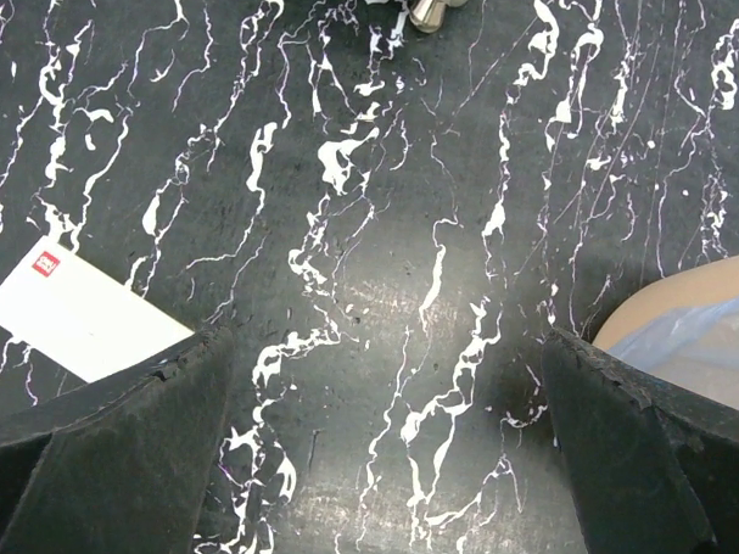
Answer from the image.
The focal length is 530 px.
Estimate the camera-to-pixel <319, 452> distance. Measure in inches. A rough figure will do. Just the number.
14

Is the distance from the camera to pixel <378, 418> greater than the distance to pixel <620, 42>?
no

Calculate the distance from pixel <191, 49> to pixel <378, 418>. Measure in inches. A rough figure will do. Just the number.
11

